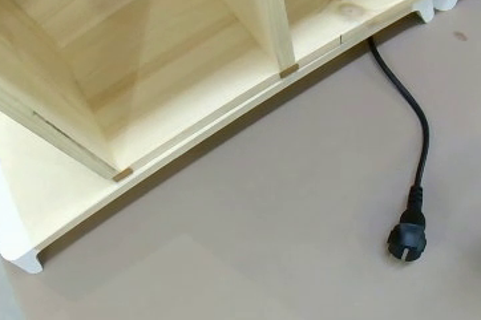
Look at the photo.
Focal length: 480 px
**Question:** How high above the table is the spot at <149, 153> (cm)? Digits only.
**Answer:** 6.7

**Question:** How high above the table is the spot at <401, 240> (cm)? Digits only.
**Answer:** 4.3

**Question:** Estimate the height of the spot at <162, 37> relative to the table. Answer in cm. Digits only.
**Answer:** 7.1

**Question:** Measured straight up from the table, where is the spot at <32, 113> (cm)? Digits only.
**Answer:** 21.6

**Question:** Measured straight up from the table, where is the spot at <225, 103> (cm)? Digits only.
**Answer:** 6.8

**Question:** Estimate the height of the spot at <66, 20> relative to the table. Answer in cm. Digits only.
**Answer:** 10.7

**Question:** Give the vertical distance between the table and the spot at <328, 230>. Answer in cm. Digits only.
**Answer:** 0.0

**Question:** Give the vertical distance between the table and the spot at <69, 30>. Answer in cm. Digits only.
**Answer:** 9.0

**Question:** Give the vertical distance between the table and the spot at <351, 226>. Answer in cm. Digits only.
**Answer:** 0.0

